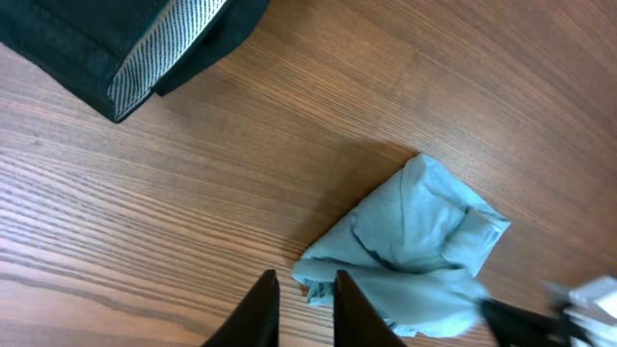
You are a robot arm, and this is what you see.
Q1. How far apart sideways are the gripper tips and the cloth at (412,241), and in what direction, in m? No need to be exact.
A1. 0.10 m right

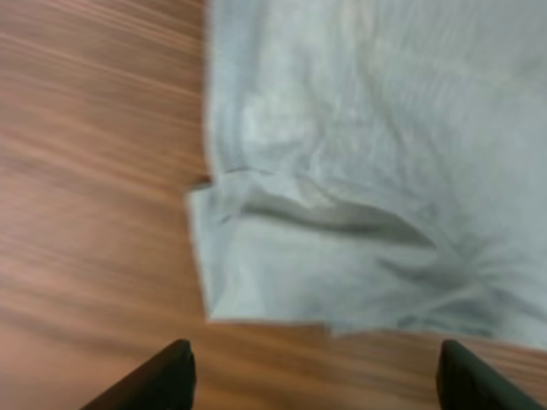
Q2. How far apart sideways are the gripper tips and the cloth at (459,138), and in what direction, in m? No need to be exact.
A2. 0.08 m right

